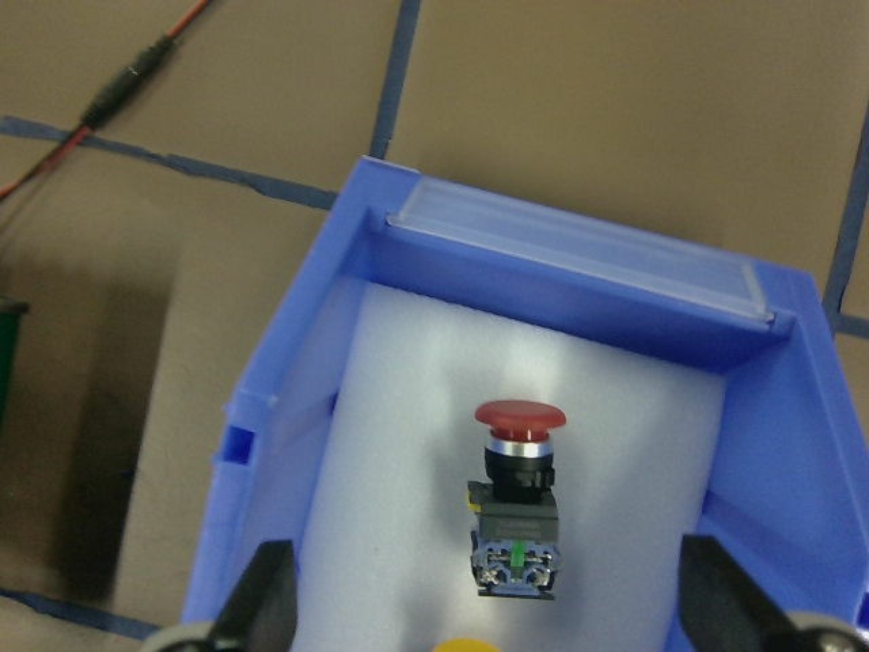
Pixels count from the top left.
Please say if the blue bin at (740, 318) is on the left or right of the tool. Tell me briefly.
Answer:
right
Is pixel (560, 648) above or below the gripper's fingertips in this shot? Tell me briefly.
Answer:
Pixel (560, 648) appears below the gripper's fingertips in the shot.
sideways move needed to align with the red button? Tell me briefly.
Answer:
From here, 1.8 cm to the right.
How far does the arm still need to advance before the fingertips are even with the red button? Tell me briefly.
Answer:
Roughly 9.0 cm.
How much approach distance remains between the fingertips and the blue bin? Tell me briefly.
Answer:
Approximately 9.5 cm.
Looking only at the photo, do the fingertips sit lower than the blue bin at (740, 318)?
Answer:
Yes.
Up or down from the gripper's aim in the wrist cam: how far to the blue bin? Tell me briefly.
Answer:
Looks like 5.0 cm up.
